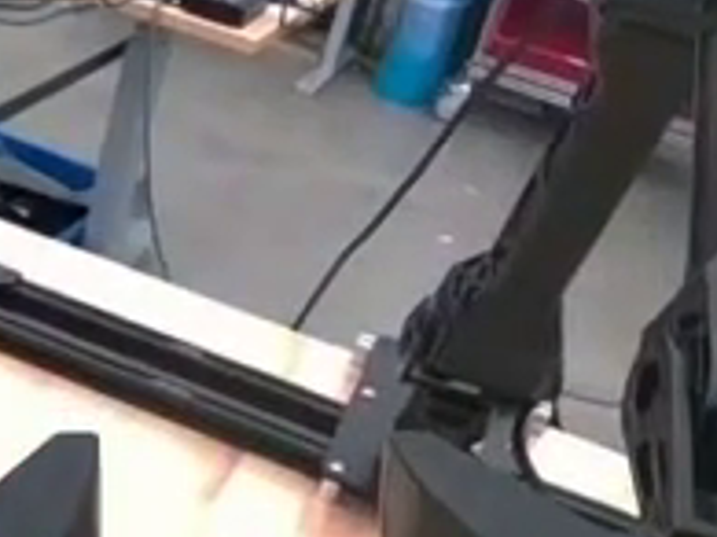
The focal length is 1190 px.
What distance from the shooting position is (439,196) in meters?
3.991

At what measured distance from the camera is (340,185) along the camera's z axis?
3.791 meters

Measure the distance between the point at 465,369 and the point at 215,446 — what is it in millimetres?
175

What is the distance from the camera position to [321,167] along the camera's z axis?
12.743 ft

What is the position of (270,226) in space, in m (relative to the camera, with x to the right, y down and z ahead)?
(-0.259, -0.118, 3.358)

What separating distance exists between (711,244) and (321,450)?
42.7cm

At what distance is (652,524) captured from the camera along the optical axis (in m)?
0.359

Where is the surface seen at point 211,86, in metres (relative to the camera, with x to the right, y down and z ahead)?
(-0.544, -0.659, 4.305)

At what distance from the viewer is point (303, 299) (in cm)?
301.5

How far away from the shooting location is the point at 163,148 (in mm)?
3640

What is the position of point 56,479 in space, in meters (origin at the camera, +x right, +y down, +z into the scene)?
(-0.023, 0.016, 0.090)

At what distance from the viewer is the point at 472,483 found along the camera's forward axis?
0.095 metres

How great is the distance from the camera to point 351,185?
382.3 cm

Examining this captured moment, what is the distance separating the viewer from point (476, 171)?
4336 millimetres
